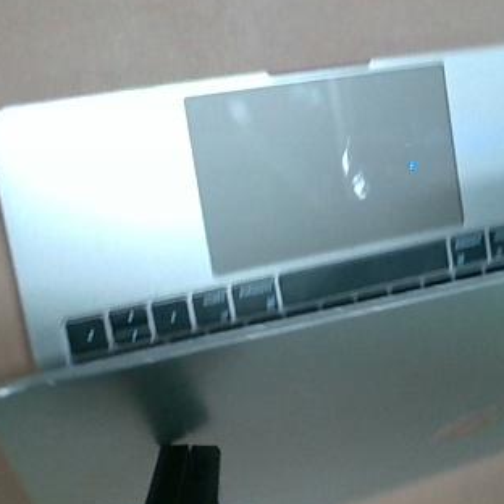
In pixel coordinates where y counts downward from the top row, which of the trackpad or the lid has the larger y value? the lid
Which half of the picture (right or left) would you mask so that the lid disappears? right
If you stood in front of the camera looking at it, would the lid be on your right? no
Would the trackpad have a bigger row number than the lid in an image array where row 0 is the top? no
